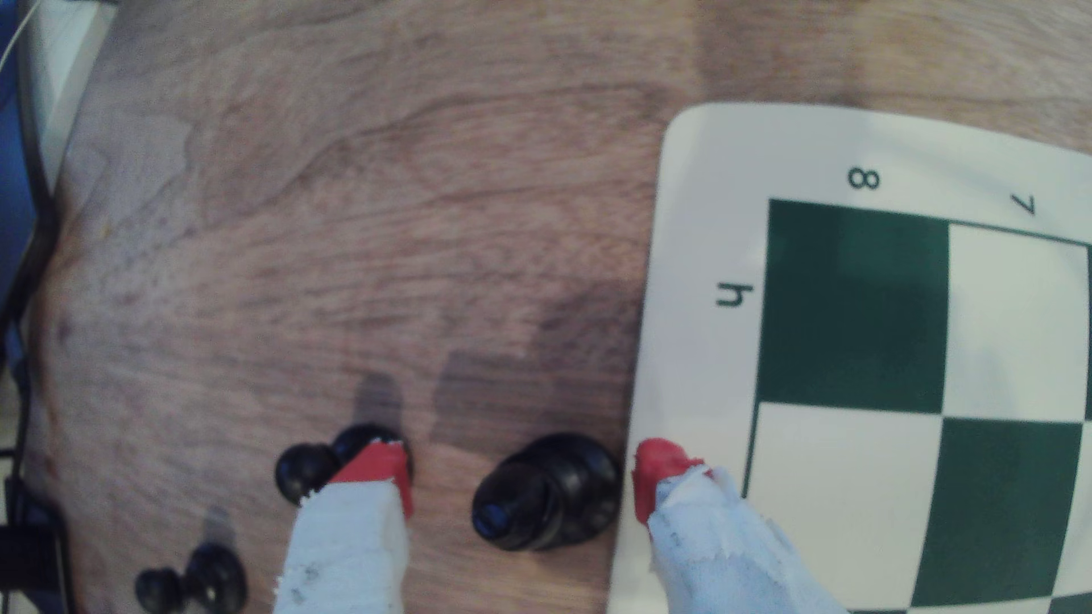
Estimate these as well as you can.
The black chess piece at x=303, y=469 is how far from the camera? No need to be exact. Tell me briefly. Roughly 11 centimetres from the viewpoint.
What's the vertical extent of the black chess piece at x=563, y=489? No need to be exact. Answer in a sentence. Its top is 3 centimetres up.
